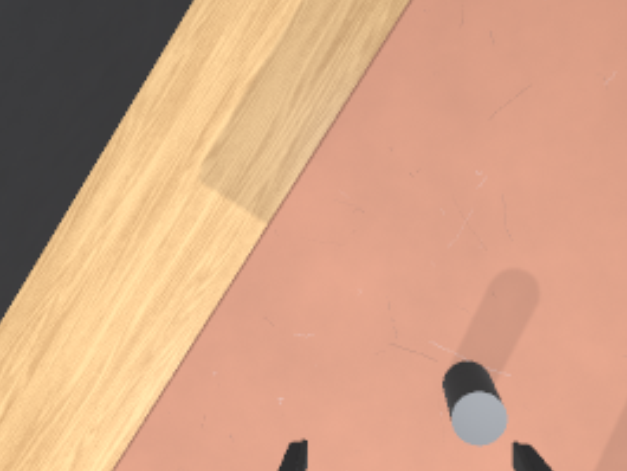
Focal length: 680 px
How far is the cylinder at column 474, row 403 from where the picture was taken in cm? No need to be exact. Number only.
Answer: 39
How much distance lies between point column 190, row 356 and the cylinder at column 474, row 403, point to point in cm? No need to be exact. Number only.
Answer: 19
Estimate how far from the lens point column 448, row 27 is. Use cm. No need to be exact. Number only.
Answer: 41
What is the depth value of point column 552, row 166 in cm? No need to be exact. Number only.
Answer: 42
In three-dimensional space, how far apart are point column 448, row 27 and point column 552, row 166 in cm? No need to be exact. Number only.
Answer: 11
Point column 190, row 356 is how far from the camera in cm? No need to be exact. Number only.
Answer: 46
